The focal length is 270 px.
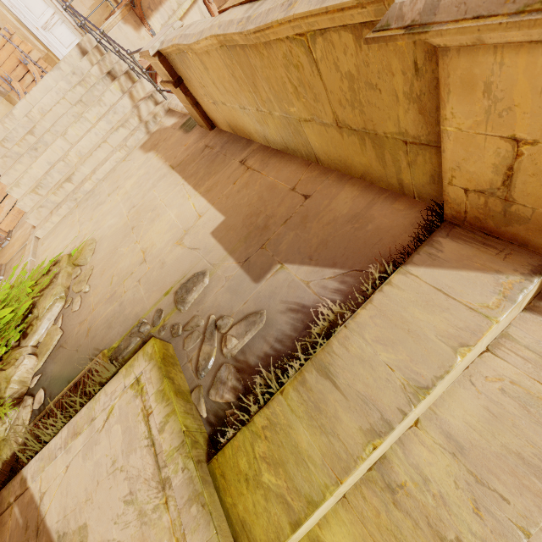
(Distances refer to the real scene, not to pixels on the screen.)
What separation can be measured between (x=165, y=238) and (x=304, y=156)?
1.80m

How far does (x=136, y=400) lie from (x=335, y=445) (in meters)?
1.35

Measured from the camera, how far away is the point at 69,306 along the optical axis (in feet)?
11.5

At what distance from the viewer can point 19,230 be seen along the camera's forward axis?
7078 mm

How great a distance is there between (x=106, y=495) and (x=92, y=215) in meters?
4.64

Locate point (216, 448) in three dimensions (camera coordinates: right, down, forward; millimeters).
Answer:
(-321, 1044, 1595)

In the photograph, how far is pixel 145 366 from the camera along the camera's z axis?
1.95 meters

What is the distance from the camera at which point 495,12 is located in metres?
0.60

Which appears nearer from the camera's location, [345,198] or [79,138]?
[345,198]

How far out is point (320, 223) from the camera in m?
2.07

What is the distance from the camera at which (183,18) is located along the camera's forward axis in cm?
898

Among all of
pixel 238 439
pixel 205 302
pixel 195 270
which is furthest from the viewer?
pixel 195 270

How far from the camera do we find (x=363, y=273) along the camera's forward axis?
5.53 feet

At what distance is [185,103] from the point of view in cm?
399

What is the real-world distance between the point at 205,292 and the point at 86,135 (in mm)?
6130

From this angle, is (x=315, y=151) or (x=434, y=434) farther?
(x=315, y=151)

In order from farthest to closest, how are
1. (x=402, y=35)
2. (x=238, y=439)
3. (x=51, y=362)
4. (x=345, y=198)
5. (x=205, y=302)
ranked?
(x=51, y=362)
(x=205, y=302)
(x=345, y=198)
(x=238, y=439)
(x=402, y=35)

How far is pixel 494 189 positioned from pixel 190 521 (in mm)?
1980

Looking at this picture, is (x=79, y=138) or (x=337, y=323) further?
(x=79, y=138)

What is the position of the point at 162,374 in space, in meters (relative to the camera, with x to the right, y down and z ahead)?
(-0.73, 0.70, 1.82)

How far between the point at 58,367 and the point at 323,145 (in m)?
3.45

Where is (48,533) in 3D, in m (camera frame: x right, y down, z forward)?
(-1.35, 1.59, 1.64)

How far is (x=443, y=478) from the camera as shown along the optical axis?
117 centimetres
